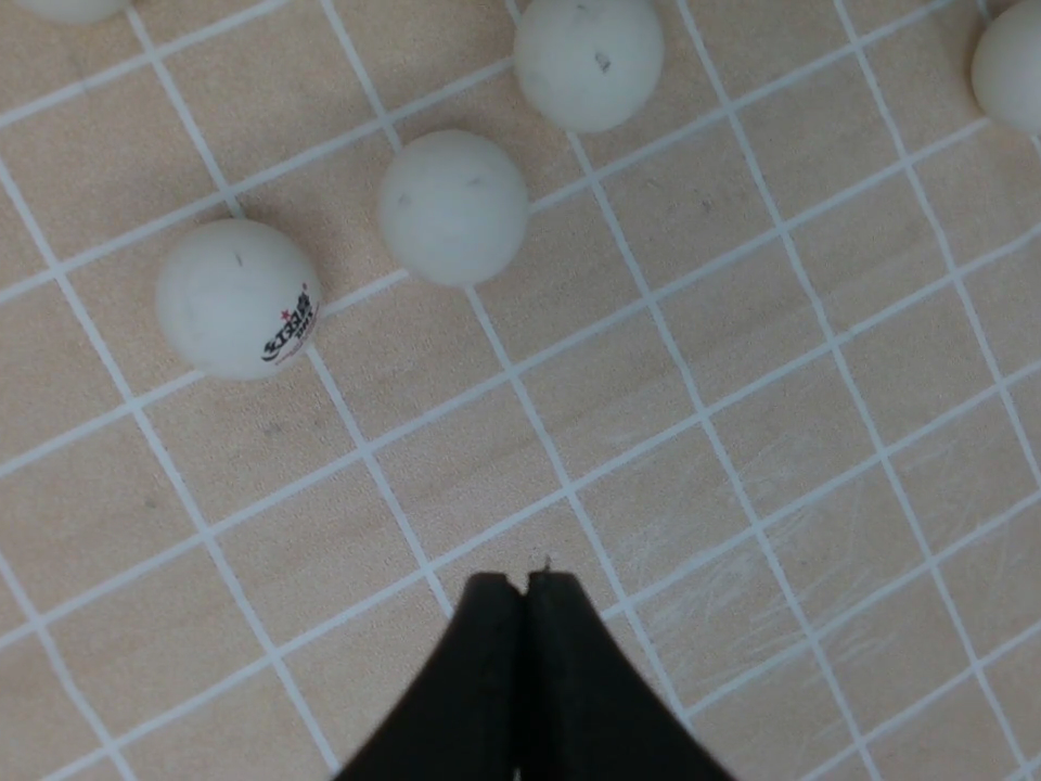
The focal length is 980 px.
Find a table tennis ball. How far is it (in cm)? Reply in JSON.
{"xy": [238, 280], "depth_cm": 22.9}
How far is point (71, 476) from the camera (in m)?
0.258
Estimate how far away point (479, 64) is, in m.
0.278
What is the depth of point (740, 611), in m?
0.303
